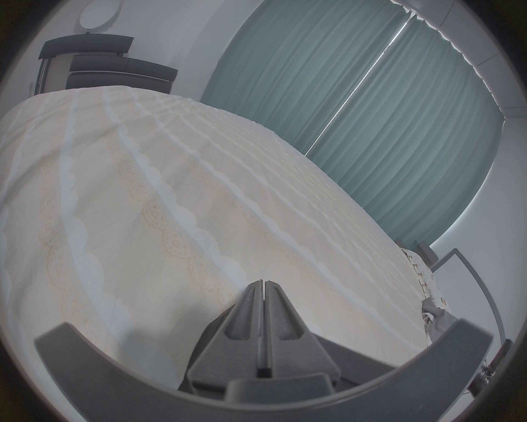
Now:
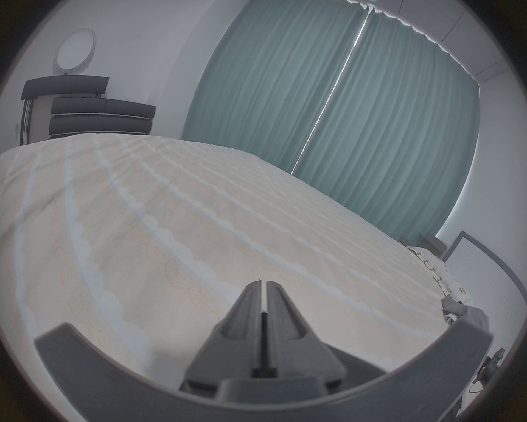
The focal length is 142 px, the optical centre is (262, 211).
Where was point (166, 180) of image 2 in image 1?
[207, 137]
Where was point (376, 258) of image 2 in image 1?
[371, 243]
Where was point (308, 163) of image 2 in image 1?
[322, 149]
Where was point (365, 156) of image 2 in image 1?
[379, 154]
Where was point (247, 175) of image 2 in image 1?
[269, 148]
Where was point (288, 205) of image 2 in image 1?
[304, 180]
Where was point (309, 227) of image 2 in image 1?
[320, 200]
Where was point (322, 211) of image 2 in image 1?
[331, 193]
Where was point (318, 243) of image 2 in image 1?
[327, 214]
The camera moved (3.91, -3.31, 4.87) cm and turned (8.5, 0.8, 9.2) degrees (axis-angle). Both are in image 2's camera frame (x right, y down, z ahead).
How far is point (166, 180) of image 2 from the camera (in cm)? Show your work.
Match in image 1: (207, 137)
Lens distortion: too large to triangulate
Depth by eye ≈ 22.0 cm
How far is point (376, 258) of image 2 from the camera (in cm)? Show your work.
Match in image 1: (371, 243)
Lens distortion: too large to triangulate
Depth by eye ≈ 32.7 cm
